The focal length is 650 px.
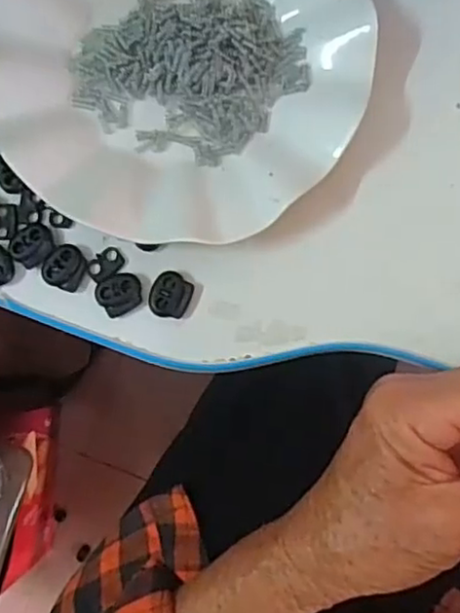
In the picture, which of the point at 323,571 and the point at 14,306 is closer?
the point at 323,571

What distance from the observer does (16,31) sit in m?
0.309

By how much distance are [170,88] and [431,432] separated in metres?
0.193

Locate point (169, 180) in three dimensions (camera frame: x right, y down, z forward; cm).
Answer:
(-2.9, -6.0, 30.6)

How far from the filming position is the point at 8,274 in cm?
31.3

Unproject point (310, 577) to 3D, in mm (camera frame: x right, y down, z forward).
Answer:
(32, 108, 274)

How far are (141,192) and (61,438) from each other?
0.730 metres

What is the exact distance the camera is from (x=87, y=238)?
12.36 inches

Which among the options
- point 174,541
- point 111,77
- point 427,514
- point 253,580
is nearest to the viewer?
point 427,514

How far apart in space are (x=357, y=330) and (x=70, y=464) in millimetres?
751

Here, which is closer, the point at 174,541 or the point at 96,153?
the point at 96,153

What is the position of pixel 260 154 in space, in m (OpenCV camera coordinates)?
(0.014, -0.071, 0.302)

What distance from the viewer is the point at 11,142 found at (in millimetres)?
302

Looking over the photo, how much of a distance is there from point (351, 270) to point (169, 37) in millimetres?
141

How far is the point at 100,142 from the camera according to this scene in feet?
1.024

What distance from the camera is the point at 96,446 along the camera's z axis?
38.17 inches

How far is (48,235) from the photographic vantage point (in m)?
0.312

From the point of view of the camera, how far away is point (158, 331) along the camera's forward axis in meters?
0.307

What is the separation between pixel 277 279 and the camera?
306mm

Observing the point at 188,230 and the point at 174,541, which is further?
the point at 174,541

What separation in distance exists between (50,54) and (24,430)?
607 mm

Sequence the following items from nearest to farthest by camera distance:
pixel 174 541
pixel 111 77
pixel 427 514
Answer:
pixel 427 514 → pixel 111 77 → pixel 174 541

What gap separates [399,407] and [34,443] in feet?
2.212
